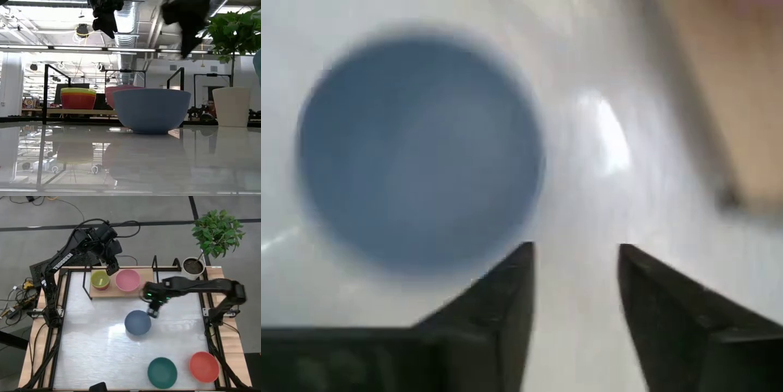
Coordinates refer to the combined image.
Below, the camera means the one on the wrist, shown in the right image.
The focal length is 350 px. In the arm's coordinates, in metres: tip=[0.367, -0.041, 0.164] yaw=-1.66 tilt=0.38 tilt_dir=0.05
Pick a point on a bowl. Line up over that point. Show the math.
Bowl: at (420, 153)
Spot straight below the gripper: (570, 224)
Gap right in the image ≈ -0.120 m
Gap up in the image ≈ 0.058 m
Image right, in the arm's axes = (cos(yaw), sin(yaw)) = (cos(-1.66), sin(-1.66)) = (-0.089, -0.996)
Image up, in the arm's axes = (-sin(yaw), cos(yaw)) = (0.996, -0.089)
Move = gap right * image right + gap up * image up = -0.120 * (-0.089, -0.996) + 0.058 * (0.996, -0.089) = (0.068, 0.114) m
Target = tip + move = (0.367, -0.041) + (0.068, 0.114) = (0.435, 0.073) m
Length of the move = sqrt(0.068^2 + 0.114^2) = 0.133 m
Lined up already (within 0.02 m)? 0.133 >= 0.02, so no
